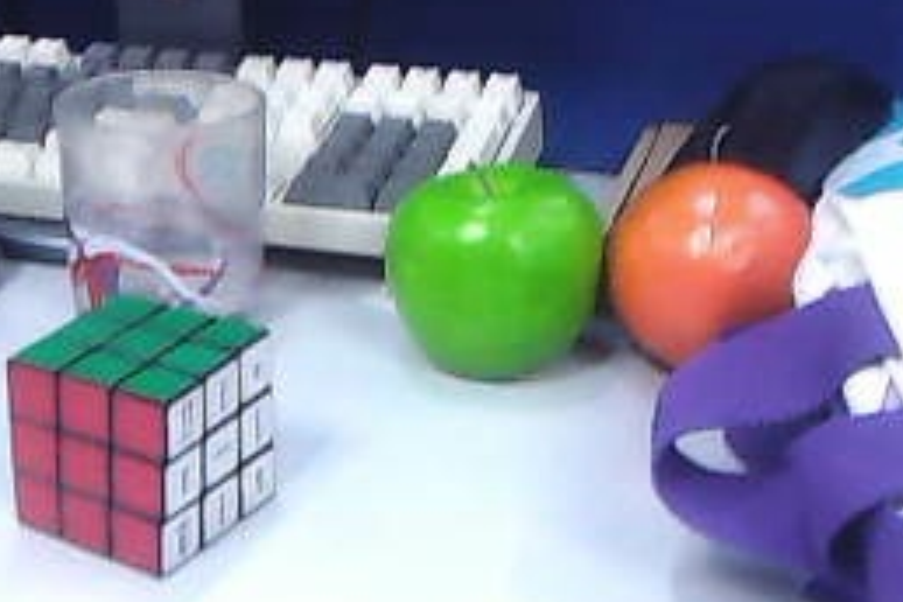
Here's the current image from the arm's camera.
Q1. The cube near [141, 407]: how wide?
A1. Approx. 7.6 cm

